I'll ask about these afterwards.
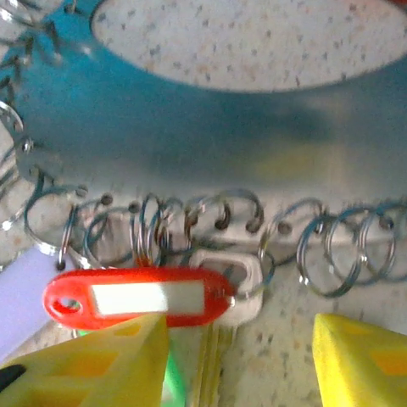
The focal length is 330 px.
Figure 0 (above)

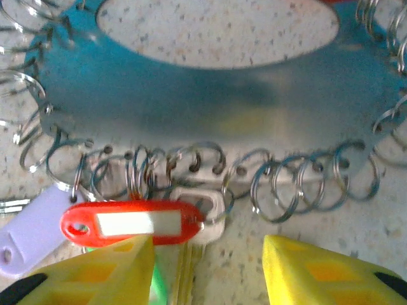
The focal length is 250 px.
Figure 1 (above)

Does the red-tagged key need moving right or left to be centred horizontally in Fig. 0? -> right
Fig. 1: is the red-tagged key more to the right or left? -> left
